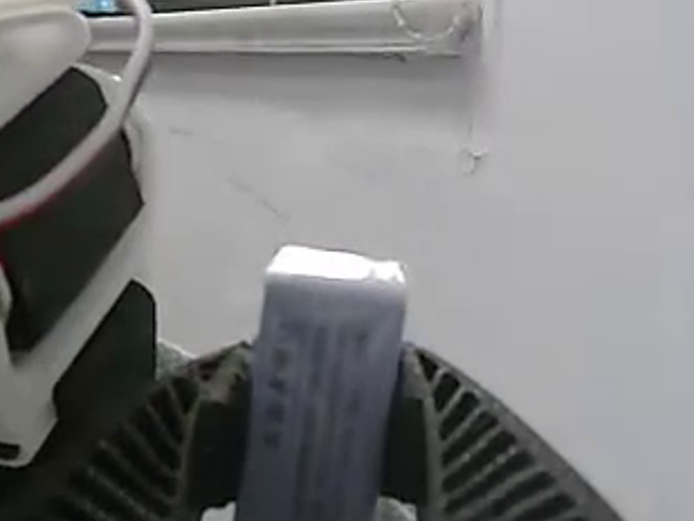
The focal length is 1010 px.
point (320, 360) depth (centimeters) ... 11.9
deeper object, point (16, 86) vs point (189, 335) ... point (189, 335)
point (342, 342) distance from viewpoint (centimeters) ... 11.8
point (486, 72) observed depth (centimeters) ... 56.8
